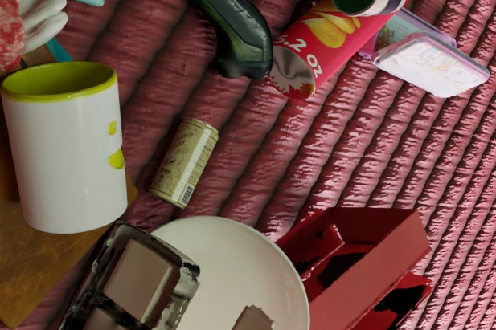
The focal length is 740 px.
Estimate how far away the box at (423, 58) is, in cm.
93.0
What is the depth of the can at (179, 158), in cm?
68.9
